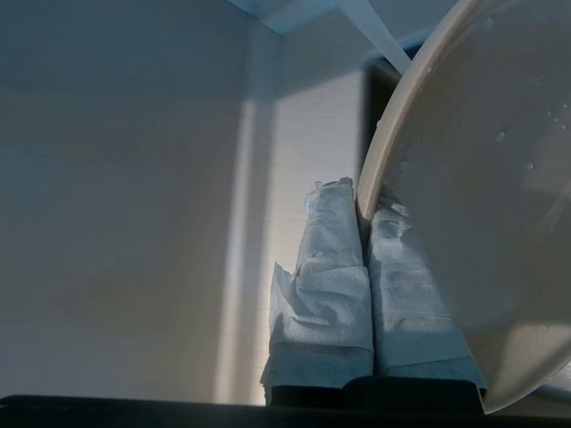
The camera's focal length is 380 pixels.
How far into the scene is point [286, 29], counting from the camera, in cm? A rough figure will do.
I'd say 53 cm.
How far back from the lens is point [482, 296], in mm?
About 174 mm.
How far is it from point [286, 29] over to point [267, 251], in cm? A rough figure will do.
Around 31 cm, point to point.
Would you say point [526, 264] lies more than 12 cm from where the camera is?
yes
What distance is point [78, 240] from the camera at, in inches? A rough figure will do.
It's roughly 17 in from the lens.
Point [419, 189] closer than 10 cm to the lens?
no
